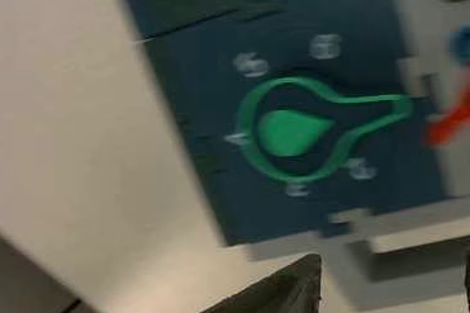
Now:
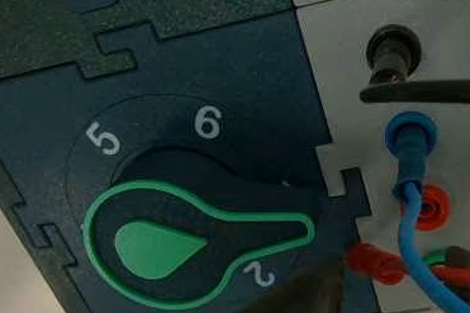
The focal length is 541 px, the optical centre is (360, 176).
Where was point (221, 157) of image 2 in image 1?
[331, 74]
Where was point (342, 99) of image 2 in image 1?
[421, 21]
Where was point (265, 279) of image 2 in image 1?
[361, 174]
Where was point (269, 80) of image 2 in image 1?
[370, 11]
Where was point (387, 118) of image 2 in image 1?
[454, 33]
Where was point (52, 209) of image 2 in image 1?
[210, 125]
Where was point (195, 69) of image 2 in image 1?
[319, 7]
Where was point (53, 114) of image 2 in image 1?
[218, 49]
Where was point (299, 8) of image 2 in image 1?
out of view
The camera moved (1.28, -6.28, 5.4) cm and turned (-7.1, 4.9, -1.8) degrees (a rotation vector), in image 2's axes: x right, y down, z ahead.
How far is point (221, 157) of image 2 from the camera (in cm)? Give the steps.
Match in image 1: (331, 74)
Lens distortion: small
With the camera's turn undone = (331, 74) rotated by (7.1, -4.9, 1.8) degrees = (287, 0)
Disparity in y = 0 - 157 = -157 px
Pixels from centre = 0 - 176 = -176 px
Depth = (focal length * move down - pixels from centre * move ahead) / disparity = (541 * (-6.28) - (-176) * 5.4) / (-157) = (-3397.48 - (-950.4)) / (-157) = -2447.08 / (-157) = 15.6 cm
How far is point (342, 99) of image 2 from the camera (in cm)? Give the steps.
Match in image 1: (421, 21)
Lens distortion: small
With the camera's turn undone = (421, 21) rotated by (7.1, -4.9, 1.8) degrees = (382, -52)
Disparity in y = -52 - 99 = -151 px
Pixels from centre = -52 - 176 = -228 px
Depth = (focal length * move down - pixels from centre * move ahead) / disparity = (541 * (-6.28) - (-228) * 5.4) / (-151) = (-3397.48 - (-1231.2)) / (-151) = -2166.28 / (-151) = 14.3 cm
